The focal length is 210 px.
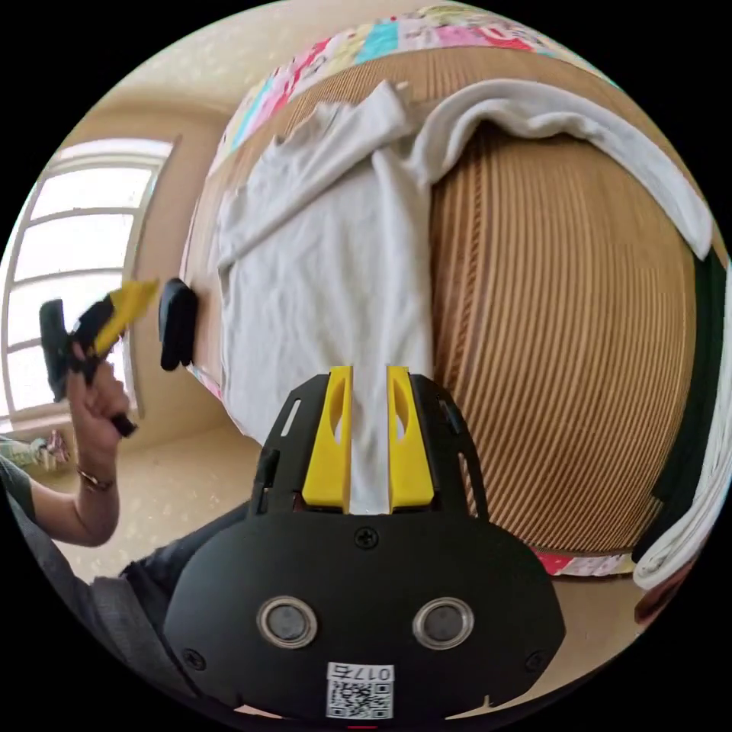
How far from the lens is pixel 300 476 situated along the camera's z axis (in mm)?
66

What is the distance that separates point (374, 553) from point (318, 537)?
1.4cm

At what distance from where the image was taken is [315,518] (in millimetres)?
48

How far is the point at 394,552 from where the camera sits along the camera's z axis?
0.135 ft

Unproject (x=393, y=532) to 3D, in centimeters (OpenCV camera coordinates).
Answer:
(0.7, 4.0, 4.5)

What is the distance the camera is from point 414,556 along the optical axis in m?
0.04

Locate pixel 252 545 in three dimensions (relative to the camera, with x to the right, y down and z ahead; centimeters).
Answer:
(-2.9, 4.4, 4.0)

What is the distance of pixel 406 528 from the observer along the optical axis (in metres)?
0.05

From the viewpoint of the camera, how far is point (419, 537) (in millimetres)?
44

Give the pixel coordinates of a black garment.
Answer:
(178,324)

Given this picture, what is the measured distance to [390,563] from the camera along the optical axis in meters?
0.04

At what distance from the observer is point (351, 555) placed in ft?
0.13
